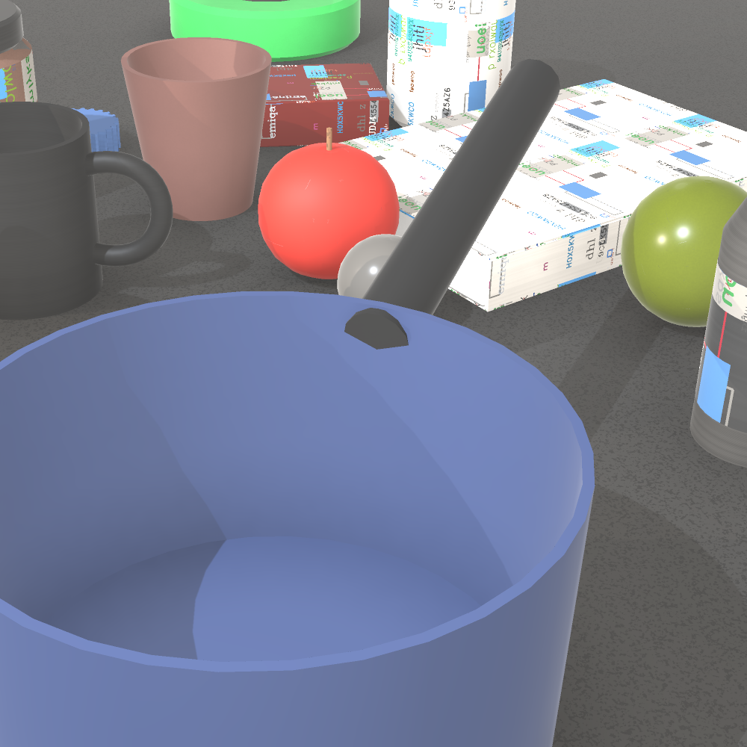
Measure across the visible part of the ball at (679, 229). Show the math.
Physical size ≈ 6.2 cm
Opposite edges: (654, 313), (696, 176)
Size in pixels = √((696 − 654)² + (313 − 176)²) = 143 px
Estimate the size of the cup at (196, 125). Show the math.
Physical size ≈ 10.0 cm
Opposite edges: (196, 37), (196, 220)
Size in pixels = 220 − 37 = 183 px
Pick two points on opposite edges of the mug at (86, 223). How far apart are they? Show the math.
Physical size ≈ 8.3 cm
Opposite edges: (86, 118), (86, 302)
Size in pixels = 302 − 118 = 184 px
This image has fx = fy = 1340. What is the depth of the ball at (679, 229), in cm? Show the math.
Depth = focal length × physical size ÷ size in pixels = 1340 × 6.2 ÷ 143 = 58.1 cm
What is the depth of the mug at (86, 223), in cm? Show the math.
Depth = focal length × physical size ÷ size in pixels = 1340 × 8.3 ÷ 184 = 60.4 cm
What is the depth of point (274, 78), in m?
0.809
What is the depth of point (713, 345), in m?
0.500
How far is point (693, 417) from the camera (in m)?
0.524
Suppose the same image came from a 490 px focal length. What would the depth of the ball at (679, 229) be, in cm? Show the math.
Depth = focal length × physical size ÷ size in pixels = 490 × 6.2 ÷ 143 = 21.2 cm
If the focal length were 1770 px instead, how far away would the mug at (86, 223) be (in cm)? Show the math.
Depth = focal length × physical size ÷ size in pixels = 1770 × 8.3 ÷ 184 = 79.8 cm
